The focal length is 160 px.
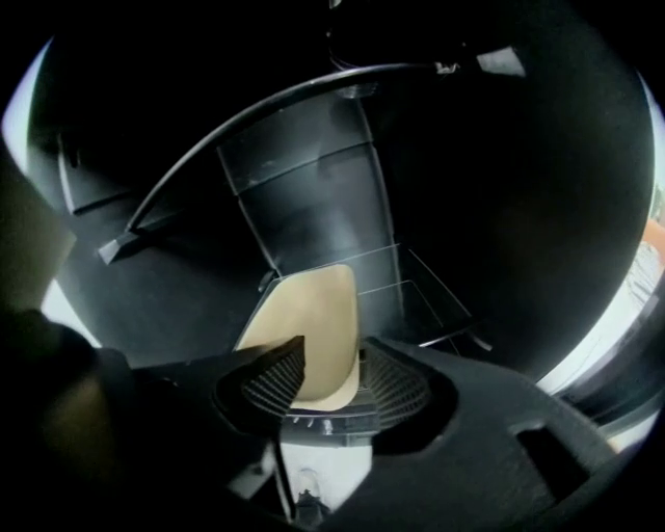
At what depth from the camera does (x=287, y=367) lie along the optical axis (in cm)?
7.9

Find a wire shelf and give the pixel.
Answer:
[415,295]

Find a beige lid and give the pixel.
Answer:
(313, 328)
